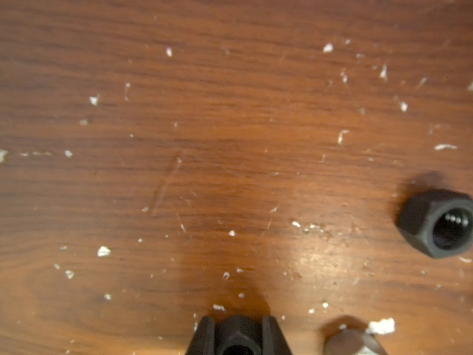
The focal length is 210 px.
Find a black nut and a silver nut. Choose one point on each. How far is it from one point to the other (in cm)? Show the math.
Black nut: at (441, 220), depth ~ 7.8 cm
Silver nut: at (354, 354), depth ~ 8.5 cm
Difference across the image ~ 5.8 cm
Depth difference = 8.5 - 7.8 = 0.7 cm
Distance = sqrt(difference across the image**2 + depth difference**2) = sqrt(5.8**2 + 0.7**2) = 5.8 cm
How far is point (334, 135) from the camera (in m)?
0.07
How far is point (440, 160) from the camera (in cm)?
7.8
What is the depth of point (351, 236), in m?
0.08
